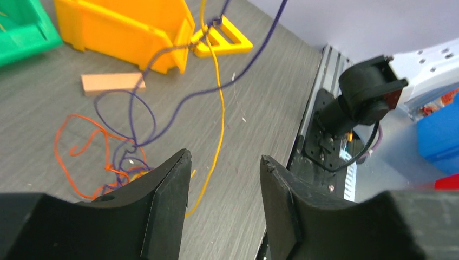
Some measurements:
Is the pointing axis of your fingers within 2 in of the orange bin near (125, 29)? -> no
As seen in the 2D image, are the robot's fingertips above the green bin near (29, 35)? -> no
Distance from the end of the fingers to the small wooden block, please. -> 9.4 in
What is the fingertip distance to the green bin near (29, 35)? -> 11.2 in
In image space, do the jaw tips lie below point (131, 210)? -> no
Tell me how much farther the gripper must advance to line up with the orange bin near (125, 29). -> 8.2 in
